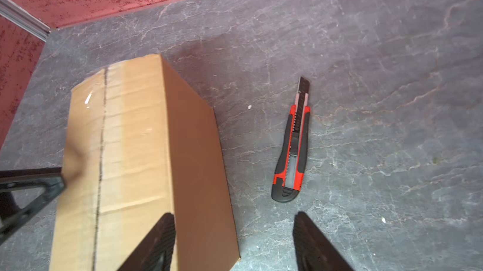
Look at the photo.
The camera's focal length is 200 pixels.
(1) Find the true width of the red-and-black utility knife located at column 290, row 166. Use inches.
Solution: 1.3
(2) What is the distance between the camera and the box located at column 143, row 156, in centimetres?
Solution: 18.9
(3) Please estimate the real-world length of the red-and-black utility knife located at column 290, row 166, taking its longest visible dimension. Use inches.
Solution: 7.2
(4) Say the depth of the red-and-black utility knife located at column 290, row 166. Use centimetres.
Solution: 28.9
